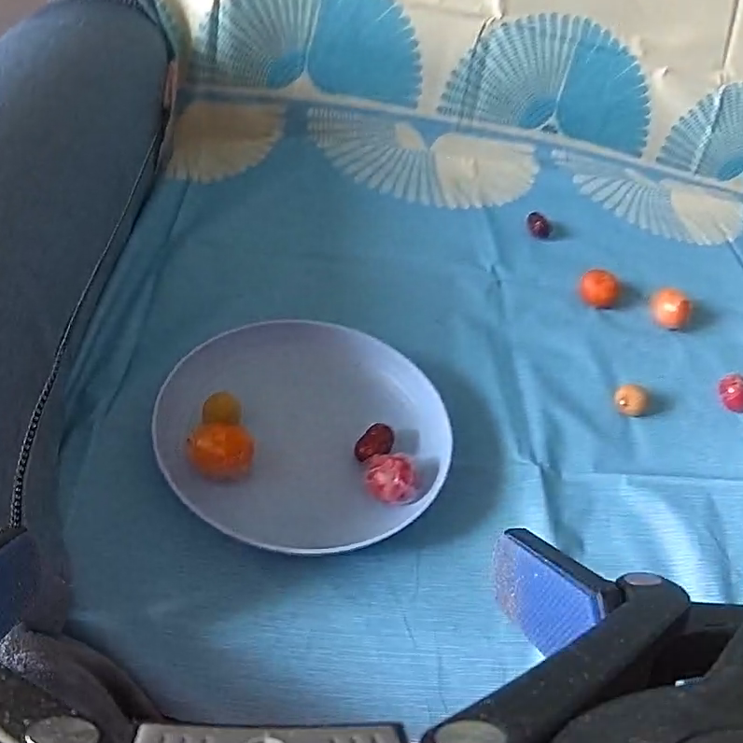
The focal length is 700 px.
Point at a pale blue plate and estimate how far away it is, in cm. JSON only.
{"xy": [309, 385], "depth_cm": 50.0}
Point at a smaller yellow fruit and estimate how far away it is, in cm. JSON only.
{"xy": [221, 410], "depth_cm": 46.5}
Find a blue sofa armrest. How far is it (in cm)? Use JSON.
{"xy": [29, 161], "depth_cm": 46.3}
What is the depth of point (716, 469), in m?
0.461
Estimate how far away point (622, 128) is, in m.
0.745
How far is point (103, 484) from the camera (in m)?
0.429
